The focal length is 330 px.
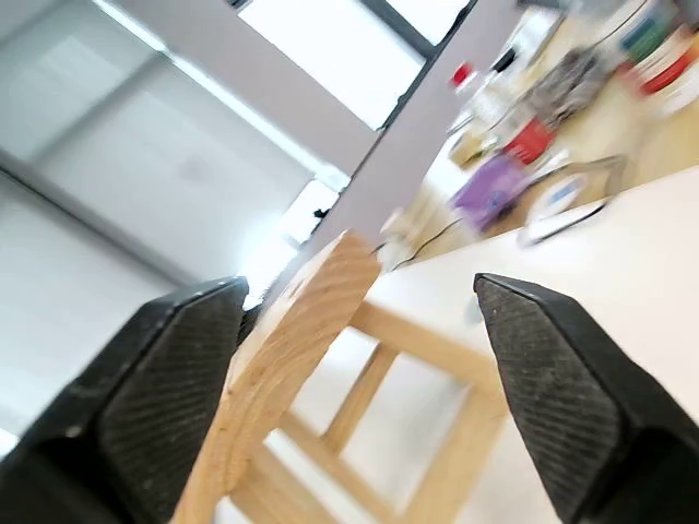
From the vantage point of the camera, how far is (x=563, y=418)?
0.062 meters

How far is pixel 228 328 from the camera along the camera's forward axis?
0.281 feet

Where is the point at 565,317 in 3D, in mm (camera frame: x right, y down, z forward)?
(41, 9, 65)

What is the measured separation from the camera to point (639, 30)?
333mm

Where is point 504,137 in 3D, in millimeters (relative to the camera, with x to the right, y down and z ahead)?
(227, -208, 519)

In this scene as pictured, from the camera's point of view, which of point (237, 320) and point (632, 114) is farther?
point (632, 114)

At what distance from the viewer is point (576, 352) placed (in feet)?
0.193

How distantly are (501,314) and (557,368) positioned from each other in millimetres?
23

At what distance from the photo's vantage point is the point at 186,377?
0.225ft

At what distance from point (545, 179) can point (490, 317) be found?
543mm

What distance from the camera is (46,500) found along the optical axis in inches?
1.82

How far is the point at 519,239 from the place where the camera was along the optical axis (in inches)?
18.77

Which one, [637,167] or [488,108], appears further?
[488,108]

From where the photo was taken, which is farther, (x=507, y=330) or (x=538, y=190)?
(x=538, y=190)

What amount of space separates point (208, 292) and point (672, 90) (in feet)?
1.702

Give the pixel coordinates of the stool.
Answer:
[305,340]

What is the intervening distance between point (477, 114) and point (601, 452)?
556mm

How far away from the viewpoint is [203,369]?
0.245ft
